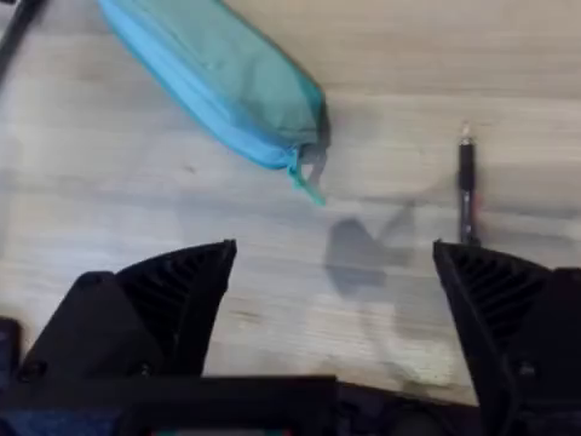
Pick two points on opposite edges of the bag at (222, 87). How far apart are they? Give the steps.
Physical size: about 8.0 cm
Endpoints: (195, 117), (266, 40)
Apparent size = sqrt((266 - 195)^2 + (117 - 40)^2) = 105 px
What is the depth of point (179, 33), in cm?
29.5
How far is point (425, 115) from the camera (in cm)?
35.1
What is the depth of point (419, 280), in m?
0.357
